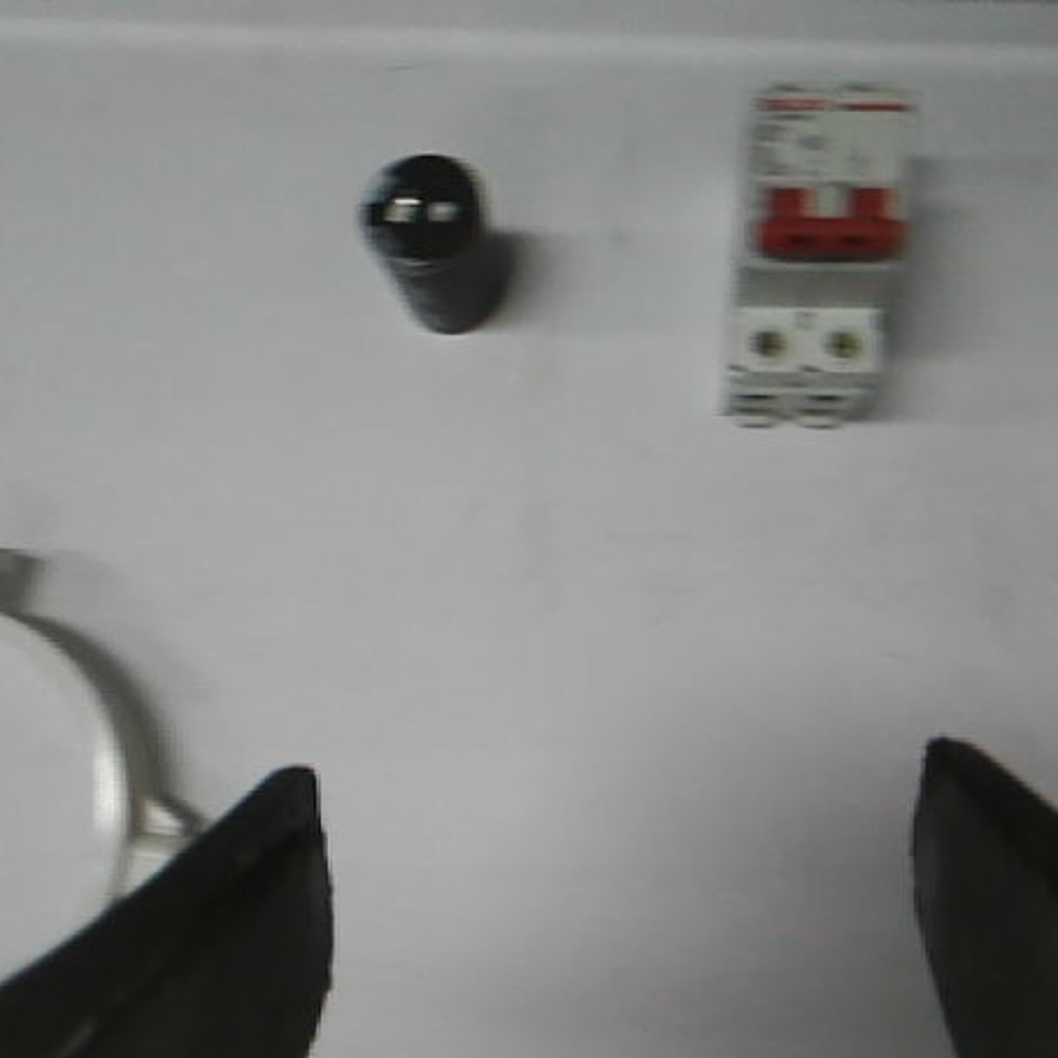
Prompt: Does the breaker at pixel (821, 215) surpass 2 cm in width? Write 1 for yes and 0 for no.
Response: 1

Prompt: Looking at the black cylinder at pixel (429, 238), how wide is it in centimetres?
Response: 2.6 cm.

Prompt: Report the longest visible dimension of the black cylinder at pixel (429, 238). Measure in centimetres.
Response: 4.7 cm.

